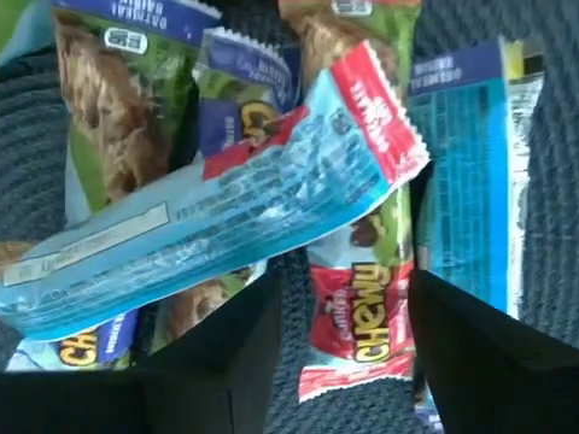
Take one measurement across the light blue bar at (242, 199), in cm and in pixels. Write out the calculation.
Physical size ~ 10.6 cm
Edge pixels: (18, 330), (402, 107)
Size in the image = sqrt((402 - 18)**2 + (330 - 107)**2) = 444 px
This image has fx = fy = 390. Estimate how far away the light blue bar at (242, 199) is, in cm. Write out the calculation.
Depth = focal length * physical size / size in the image = 390 * 10.6 / 444 = 9.3 cm
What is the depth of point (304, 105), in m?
0.085
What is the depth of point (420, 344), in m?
0.092
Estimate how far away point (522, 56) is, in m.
0.102
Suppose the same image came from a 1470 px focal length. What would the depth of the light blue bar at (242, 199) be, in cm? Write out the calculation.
Depth = focal length * physical size / size in the image = 1470 * 10.6 / 444 = 35.1 cm
